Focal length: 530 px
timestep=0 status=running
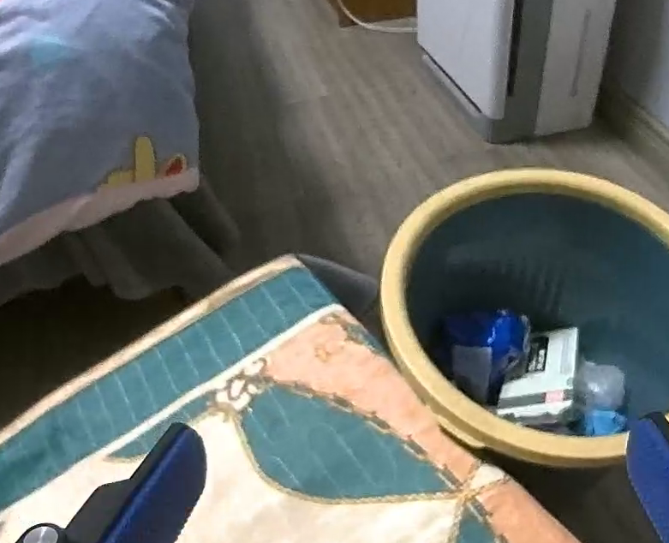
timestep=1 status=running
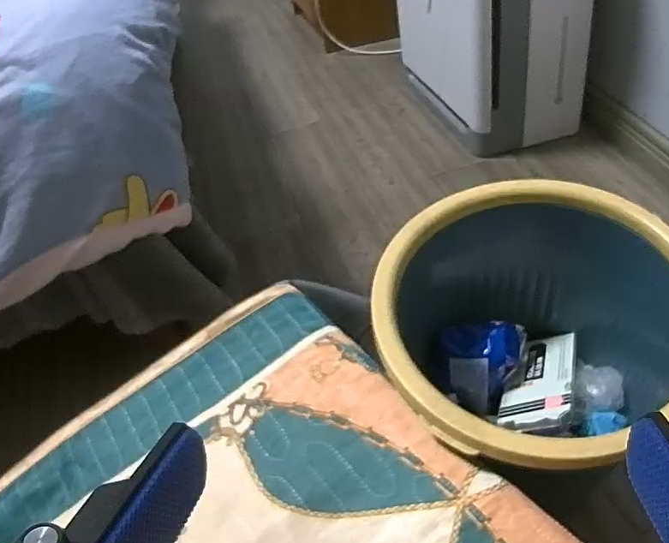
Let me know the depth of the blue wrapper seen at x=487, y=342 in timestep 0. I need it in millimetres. 460 millimetres
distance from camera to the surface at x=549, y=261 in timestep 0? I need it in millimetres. 470 millimetres
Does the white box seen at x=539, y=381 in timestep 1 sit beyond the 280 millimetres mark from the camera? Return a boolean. true
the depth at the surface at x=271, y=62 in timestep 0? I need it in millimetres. 1224 millimetres
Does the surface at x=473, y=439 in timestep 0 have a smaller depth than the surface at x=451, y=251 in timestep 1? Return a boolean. true
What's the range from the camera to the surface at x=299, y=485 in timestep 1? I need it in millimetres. 321 millimetres
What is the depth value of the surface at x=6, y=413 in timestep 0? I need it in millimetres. 631 millimetres
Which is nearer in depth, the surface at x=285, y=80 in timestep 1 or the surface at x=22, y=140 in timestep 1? the surface at x=22, y=140 in timestep 1
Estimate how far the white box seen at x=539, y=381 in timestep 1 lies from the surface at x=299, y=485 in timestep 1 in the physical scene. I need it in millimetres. 268 millimetres
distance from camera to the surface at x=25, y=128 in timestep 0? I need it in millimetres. 380 millimetres
